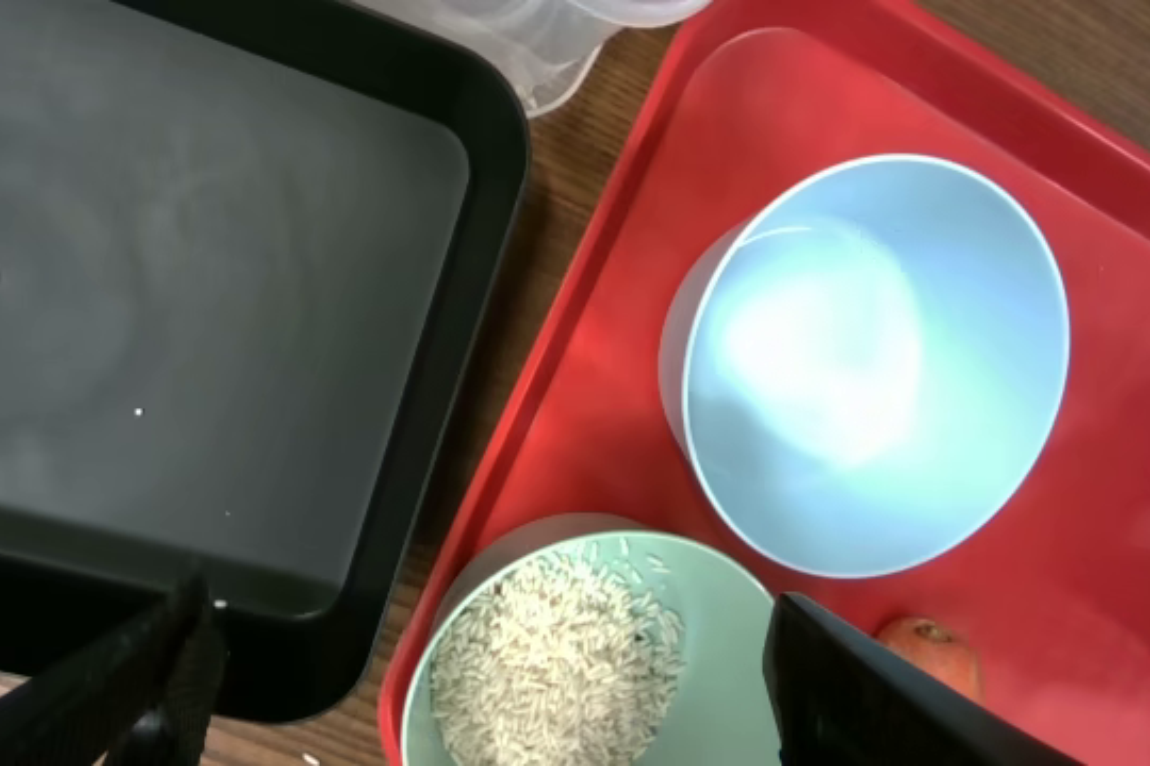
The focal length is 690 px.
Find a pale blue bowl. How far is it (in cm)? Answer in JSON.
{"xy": [863, 364], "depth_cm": 24.1}
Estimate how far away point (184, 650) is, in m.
0.086
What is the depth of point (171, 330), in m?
0.208
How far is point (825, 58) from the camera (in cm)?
22.2
